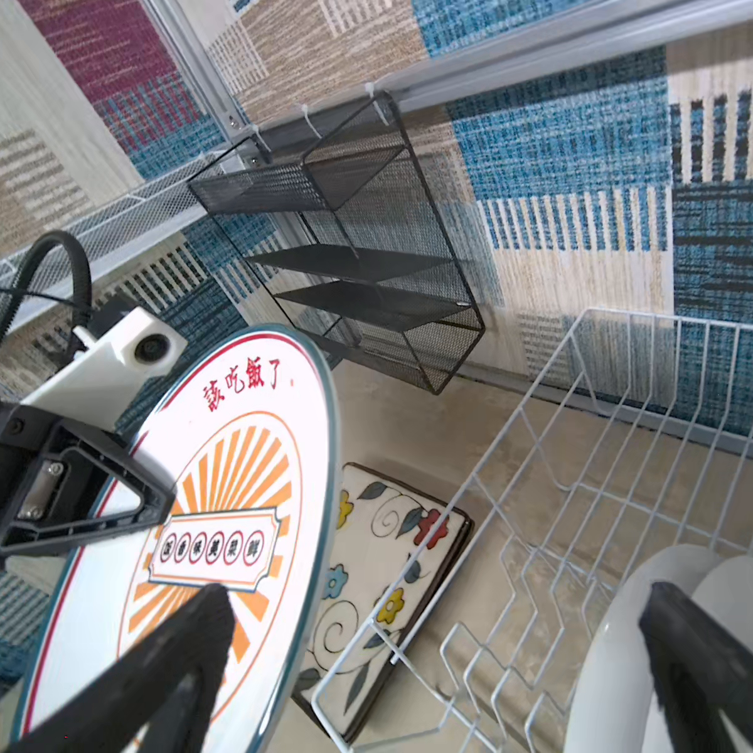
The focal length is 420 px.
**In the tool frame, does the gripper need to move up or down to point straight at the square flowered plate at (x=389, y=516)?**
down

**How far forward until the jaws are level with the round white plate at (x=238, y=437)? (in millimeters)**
113 millimeters

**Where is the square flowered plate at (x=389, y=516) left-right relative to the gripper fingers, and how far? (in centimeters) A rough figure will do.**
6 centimeters left

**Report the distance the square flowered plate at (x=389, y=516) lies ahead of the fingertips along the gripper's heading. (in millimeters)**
317 millimeters

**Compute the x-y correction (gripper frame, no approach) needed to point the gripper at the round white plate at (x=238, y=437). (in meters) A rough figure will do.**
0.10 meters left and 0.03 meters down

